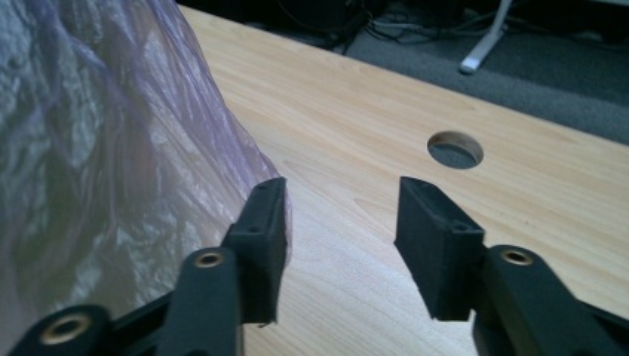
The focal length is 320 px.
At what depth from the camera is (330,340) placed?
0.653 ft

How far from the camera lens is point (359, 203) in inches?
10.35

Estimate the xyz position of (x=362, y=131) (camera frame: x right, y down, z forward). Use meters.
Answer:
(0.048, -0.046, 0.319)

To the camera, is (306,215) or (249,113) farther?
(249,113)

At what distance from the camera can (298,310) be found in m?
0.212

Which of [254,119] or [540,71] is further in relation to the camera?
[540,71]

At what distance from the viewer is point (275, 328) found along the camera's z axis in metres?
0.205

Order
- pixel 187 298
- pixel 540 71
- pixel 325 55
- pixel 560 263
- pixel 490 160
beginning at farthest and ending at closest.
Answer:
1. pixel 540 71
2. pixel 325 55
3. pixel 490 160
4. pixel 560 263
5. pixel 187 298

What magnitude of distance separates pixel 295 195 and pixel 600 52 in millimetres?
1970

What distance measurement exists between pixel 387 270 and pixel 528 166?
164mm

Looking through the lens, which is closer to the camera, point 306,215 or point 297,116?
point 306,215

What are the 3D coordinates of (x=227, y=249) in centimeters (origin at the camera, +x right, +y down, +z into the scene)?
(-1.9, 1.6, 7.1)

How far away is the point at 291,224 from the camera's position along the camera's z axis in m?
0.252

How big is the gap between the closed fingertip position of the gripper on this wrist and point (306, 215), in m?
0.148

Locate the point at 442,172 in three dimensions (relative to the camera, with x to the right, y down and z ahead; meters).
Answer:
(0.112, -0.004, 0.280)

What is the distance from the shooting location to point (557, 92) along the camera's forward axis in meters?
1.366

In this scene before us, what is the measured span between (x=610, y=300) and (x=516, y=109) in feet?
4.354

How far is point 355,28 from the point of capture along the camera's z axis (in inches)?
65.73

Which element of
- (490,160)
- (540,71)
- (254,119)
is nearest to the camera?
(490,160)

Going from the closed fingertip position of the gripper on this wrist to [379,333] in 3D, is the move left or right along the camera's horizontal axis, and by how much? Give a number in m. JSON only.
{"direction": "right", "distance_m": 0.032}

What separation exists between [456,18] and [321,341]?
1852mm

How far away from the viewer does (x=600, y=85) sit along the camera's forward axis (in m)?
1.380

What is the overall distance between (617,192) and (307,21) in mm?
1511

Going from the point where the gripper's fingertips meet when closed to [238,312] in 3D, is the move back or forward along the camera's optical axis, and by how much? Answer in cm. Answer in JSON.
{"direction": "back", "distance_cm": 5.7}

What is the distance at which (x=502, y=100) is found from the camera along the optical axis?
1.351 meters

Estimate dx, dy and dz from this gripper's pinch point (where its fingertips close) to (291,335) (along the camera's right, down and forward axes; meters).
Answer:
(-0.023, 0.093, 0.089)

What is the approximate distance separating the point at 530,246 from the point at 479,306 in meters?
0.205
